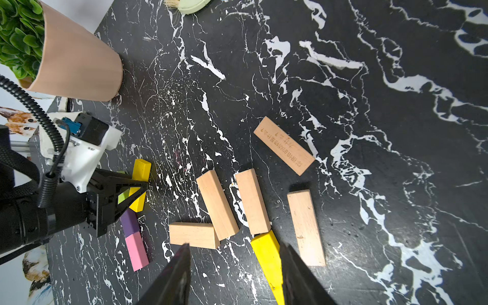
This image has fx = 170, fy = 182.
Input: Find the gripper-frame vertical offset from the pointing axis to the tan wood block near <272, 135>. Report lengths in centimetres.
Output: 1.5 centimetres up
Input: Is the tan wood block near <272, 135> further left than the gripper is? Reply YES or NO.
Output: NO
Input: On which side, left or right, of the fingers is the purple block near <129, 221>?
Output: left
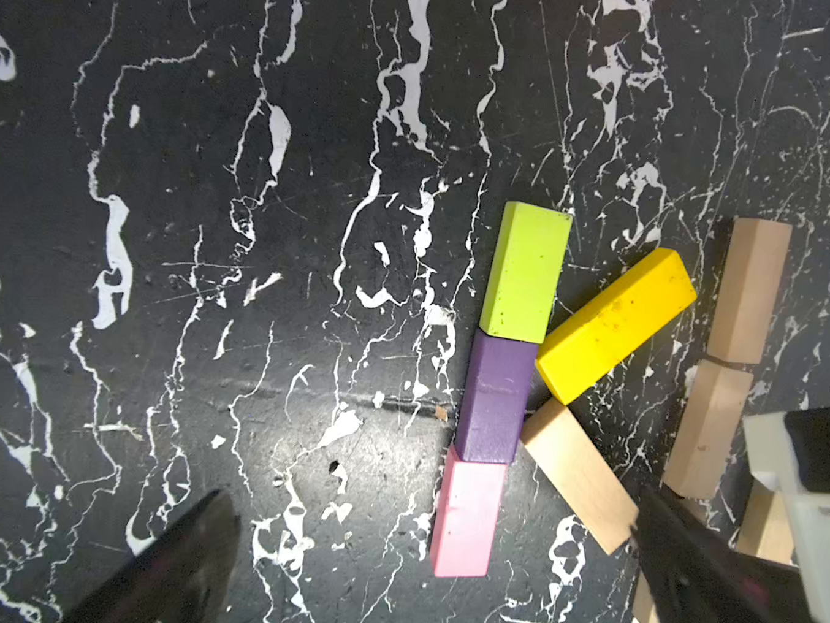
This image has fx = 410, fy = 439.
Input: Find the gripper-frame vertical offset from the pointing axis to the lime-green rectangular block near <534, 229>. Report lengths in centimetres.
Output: 2.2 centimetres up
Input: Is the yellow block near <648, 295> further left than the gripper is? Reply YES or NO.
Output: NO
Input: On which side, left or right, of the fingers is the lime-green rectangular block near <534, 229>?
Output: right
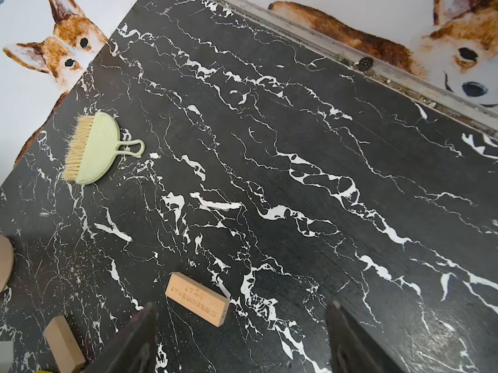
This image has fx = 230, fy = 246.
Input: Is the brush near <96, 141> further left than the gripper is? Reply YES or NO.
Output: YES
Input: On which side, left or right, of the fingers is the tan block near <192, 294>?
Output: left
